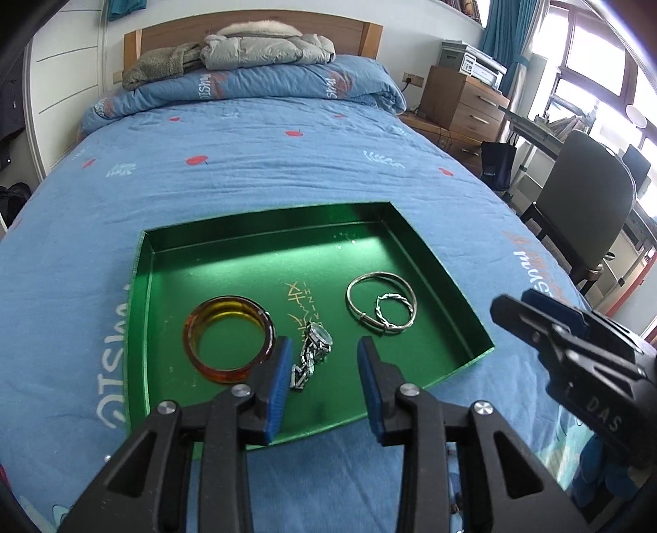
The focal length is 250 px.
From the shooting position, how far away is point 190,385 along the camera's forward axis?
161mm

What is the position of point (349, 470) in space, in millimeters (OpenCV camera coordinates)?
(17, 138, 139)

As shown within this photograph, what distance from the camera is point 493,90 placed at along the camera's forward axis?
1031 millimetres

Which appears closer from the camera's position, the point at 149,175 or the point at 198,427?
the point at 198,427

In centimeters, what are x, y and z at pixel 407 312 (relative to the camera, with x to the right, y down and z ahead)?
(8.1, 3.5, 23.7)

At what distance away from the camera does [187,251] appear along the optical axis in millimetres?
242

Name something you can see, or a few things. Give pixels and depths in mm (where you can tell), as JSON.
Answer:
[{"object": "small twisted silver ring", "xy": [391, 296]}, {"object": "thin silver bangle", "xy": [349, 296]}, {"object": "silver watch", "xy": [314, 353], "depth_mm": 187}, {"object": "grey chair", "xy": [582, 213]}, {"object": "amber bangle", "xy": [224, 375]}, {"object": "shiny green tray", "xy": [263, 246], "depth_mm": 264}]

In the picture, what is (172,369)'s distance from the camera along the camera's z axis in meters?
0.165

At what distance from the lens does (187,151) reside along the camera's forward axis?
41.4cm

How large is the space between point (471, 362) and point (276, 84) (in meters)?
1.114

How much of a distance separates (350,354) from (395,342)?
44 mm

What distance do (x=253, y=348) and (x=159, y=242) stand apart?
0.158 metres

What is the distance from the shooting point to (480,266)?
0.309 metres

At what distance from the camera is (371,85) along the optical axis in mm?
899

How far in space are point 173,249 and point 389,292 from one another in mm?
237

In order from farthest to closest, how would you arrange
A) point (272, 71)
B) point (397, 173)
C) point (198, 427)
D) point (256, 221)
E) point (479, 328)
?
point (272, 71) → point (397, 173) → point (256, 221) → point (479, 328) → point (198, 427)

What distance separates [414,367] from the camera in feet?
0.657

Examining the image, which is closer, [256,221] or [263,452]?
[263,452]
